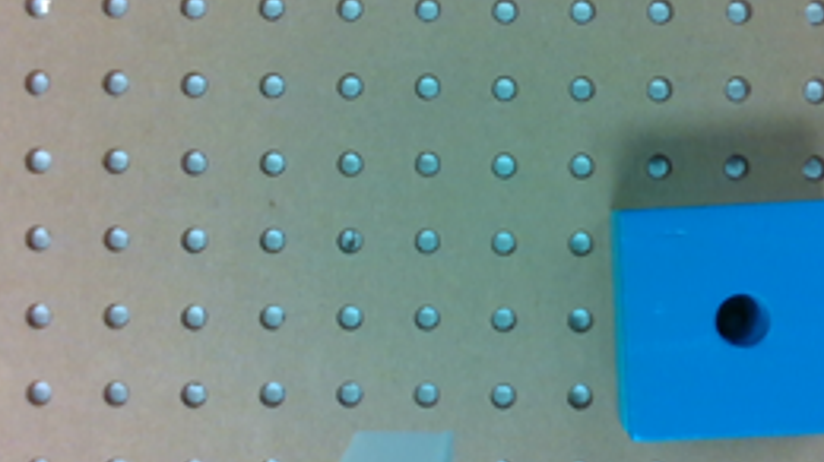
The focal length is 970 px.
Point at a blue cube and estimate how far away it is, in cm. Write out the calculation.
Location: (740, 299)
Opposite edges: (734, 208), (744, 435)
Size in pixels = √((744 - 734)² + (435 - 208)²) = 227 px
Physical size ≈ 8.5 cm
Depth = focal length × physical size / size in pixels = 970 × 8.5 / 227 = 36.3 cm
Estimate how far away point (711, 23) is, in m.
0.409
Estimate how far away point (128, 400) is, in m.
0.404
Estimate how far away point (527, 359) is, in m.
0.403
